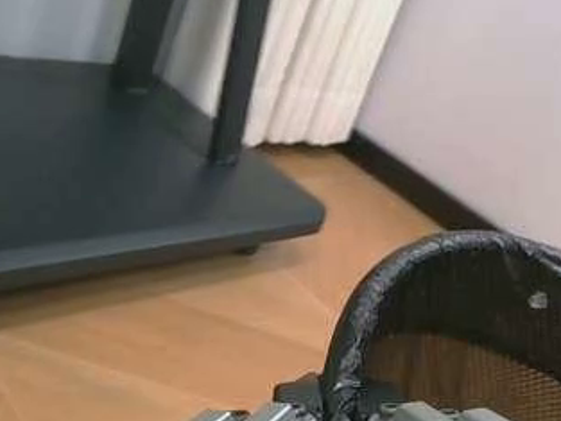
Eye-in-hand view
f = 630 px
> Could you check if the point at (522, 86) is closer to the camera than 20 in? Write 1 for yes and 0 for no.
0
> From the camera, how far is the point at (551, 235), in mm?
approx. 1004 mm
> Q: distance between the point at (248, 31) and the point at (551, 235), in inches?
approx. 23.6 in
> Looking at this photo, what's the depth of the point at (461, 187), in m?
approx. 1.077 m
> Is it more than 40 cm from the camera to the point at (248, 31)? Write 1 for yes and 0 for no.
1
